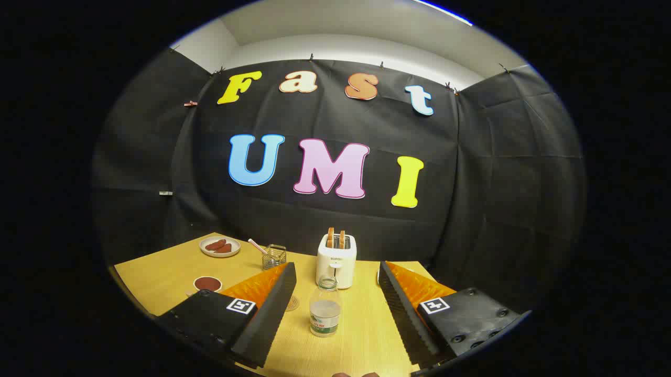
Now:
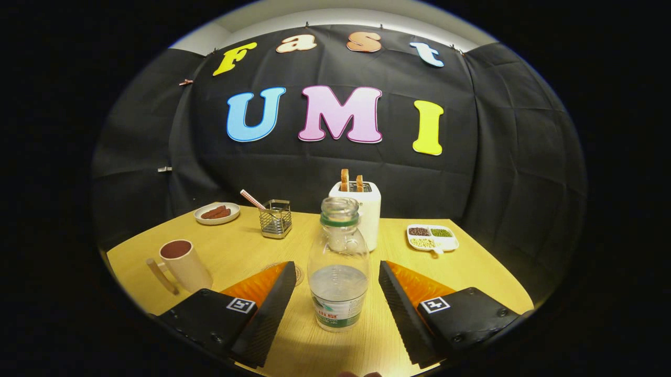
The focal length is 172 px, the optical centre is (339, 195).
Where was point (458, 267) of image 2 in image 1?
hidden
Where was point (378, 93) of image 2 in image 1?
[366, 150]
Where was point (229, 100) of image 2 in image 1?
[232, 139]
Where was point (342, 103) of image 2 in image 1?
[333, 160]
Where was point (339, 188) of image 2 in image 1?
[326, 244]
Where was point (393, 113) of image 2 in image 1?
[378, 170]
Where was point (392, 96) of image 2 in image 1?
[379, 152]
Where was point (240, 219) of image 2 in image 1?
[241, 253]
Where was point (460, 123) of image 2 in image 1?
[437, 176]
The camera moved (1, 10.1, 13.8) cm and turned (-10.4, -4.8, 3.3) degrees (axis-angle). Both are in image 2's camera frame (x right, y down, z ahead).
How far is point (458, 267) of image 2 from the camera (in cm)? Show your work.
Match in image 1: hidden, so can't triangulate
Estimated depth ≈ 29.0 cm
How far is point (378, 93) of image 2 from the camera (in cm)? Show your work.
Match in image 1: (366, 150)
Lens distortion: too large to triangulate
Estimated depth ≈ 60.8 cm
